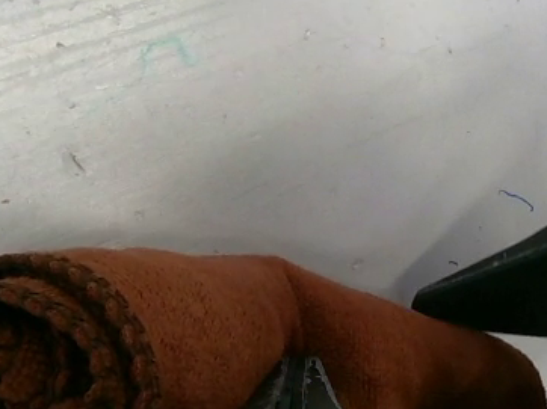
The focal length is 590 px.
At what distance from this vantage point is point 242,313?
0.12 meters

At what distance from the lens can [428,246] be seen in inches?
8.10

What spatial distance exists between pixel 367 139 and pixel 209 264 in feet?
0.27

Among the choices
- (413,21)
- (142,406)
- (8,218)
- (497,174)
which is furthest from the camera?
(497,174)

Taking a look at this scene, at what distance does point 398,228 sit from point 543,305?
0.06 meters

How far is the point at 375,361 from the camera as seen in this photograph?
0.461 feet

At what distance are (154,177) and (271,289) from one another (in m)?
0.04

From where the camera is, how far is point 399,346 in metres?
0.14

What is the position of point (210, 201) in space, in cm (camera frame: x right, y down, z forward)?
(-1.7, 0.0, 16.4)

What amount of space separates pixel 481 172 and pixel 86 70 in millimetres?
143

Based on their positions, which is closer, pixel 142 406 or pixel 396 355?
pixel 142 406

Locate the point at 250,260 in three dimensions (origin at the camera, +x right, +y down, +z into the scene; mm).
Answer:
(-6, 14, 147)

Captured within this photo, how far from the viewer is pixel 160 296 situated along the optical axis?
0.363ft

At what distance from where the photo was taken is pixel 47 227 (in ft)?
0.47

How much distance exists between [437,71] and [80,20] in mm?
119

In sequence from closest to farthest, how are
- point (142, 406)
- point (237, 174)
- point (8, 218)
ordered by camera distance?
point (142, 406) < point (8, 218) < point (237, 174)

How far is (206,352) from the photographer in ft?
0.36

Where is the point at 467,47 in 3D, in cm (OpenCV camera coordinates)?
(7.1, -5.7, 21.6)

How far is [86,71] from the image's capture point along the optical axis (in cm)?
14.8

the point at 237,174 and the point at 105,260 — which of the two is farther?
the point at 237,174

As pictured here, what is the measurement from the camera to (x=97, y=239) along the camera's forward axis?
14.8cm
